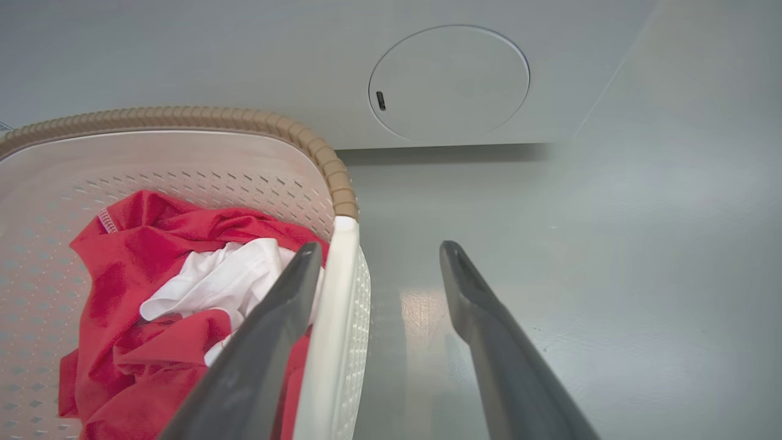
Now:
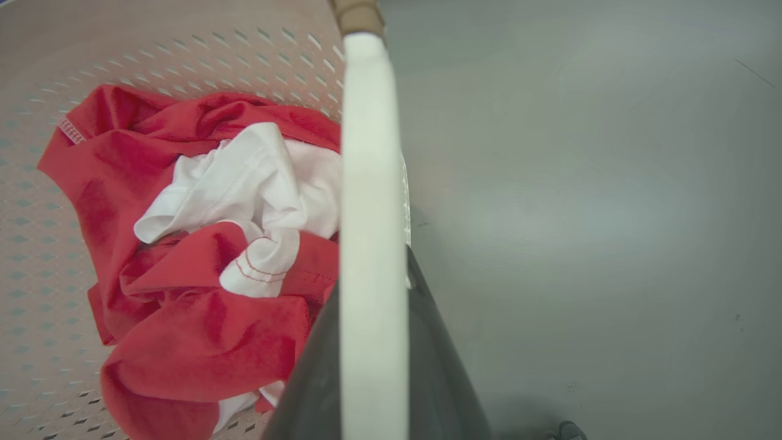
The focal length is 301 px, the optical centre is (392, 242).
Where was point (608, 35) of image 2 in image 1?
[589, 329]
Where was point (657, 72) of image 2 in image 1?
[666, 397]
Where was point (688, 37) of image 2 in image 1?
[701, 346]
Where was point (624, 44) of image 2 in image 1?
[614, 346]
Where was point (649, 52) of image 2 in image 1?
[650, 363]
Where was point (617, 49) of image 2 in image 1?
[605, 353]
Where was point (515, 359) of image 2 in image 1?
out of view
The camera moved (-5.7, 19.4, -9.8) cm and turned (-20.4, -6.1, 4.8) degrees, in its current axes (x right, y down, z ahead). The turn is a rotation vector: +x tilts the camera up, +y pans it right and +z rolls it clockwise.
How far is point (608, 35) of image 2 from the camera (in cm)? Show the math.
Same point in image 1: (589, 329)
Lens distortion: too large to triangulate
Estimated depth ≈ 30.9 cm
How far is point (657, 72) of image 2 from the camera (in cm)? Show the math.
Same point in image 1: (666, 397)
Lens distortion: too large to triangulate
Estimated depth ≈ 29.8 cm
